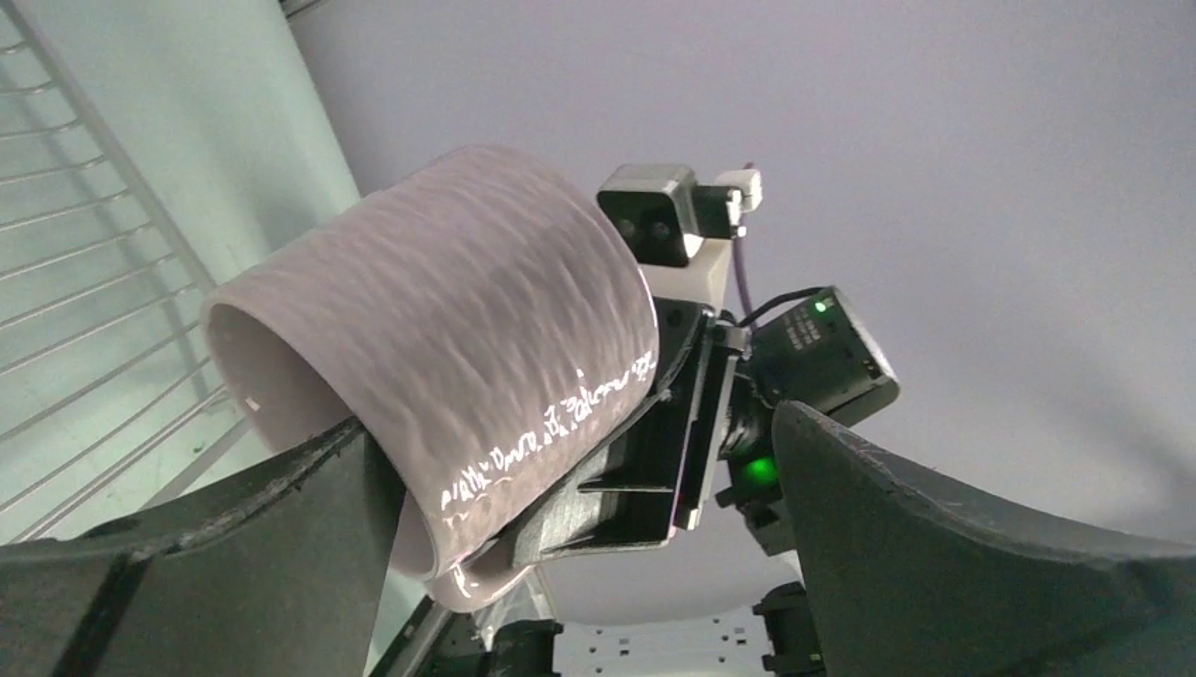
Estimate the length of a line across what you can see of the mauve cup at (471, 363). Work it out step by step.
Real span ≈ 8.5 cm
Opposite edges: (329, 224), (574, 464)
Apparent span = √((574 - 329)² + (464 - 224)²) = 343 px
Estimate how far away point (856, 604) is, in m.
0.100
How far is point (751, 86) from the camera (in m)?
0.698
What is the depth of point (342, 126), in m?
0.787
